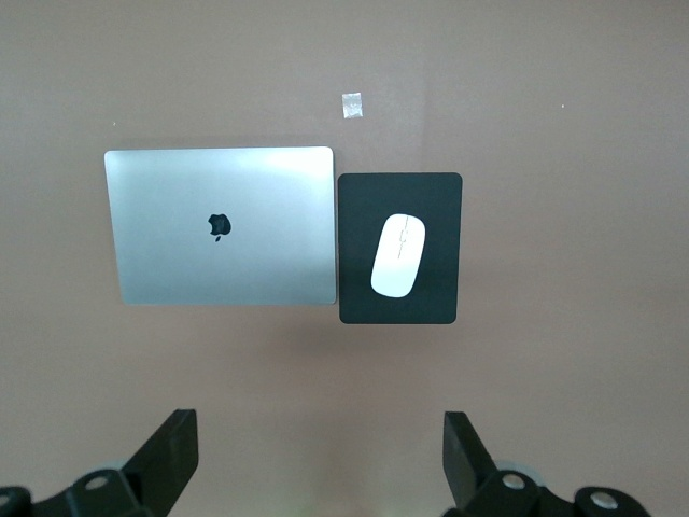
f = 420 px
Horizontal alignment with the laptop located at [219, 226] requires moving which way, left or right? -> left
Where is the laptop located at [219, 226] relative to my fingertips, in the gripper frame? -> left 16.2 centimeters, up 7.6 centimeters and forward 39.9 centimeters
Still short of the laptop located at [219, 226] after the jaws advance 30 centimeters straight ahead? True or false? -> true
